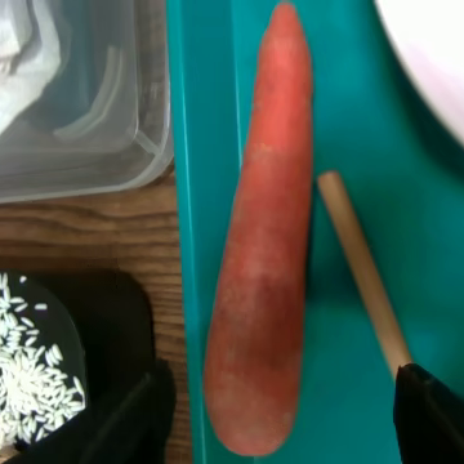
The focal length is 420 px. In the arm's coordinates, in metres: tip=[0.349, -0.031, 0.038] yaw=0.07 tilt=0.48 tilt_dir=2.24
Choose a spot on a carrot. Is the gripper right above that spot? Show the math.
Carrot: pixel (254, 337)
Going straight down, the gripper lands at: (308, 345)
Offset right in the image: about -0.013 m
Offset up in the image: about 0.004 m
Image right, in the arm's axes = (cos(yaw), sin(yaw)) = (cos(0.07), sin(0.07)) = (0.998, 0.070)
Image up, in the arm's axes = (-sin(yaw), cos(yaw)) = (-0.070, 0.998)
Move = offset right * image right + offset up * image up = -0.013 * (0.998, 0.070) + 0.004 * (-0.070, 0.998) = (-0.013, 0.003) m
Goal = tip + move = (0.349, -0.031) + (-0.013, 0.003) = (0.336, -0.028) m
Distance to move = sqrt((-0.013)^2 + 0.003^2) = 0.013 m
Lined up (within 0.02 m)? 0.013 < 0.02, so yes
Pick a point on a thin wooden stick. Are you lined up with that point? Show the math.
Thin wooden stick: pixel (331, 187)
Going straight down, the gripper lands at: (308, 345)
Offset right in the image: about 0.003 m
Offset up in the image: about 0.045 m
Image right, in the arm's axes = (cos(yaw), sin(yaw)) = (cos(0.07), sin(0.07)) = (0.998, 0.070)
Image up, in the arm's axes = (-sin(yaw), cos(yaw)) = (-0.070, 0.998)
Move = offset right * image right + offset up * image up = 0.003 * (0.998, 0.070) + 0.045 * (-0.070, 0.998) = (0.000, 0.045) m
Goal = tip + move = (0.349, -0.031) + (0.000, 0.045) = (0.349, 0.014) m
Distance to move = sqrt(0.000^2 + 0.045^2) = 0.045 m
Lined up (within 0.02 m)? 0.045 >= 0.02, so no
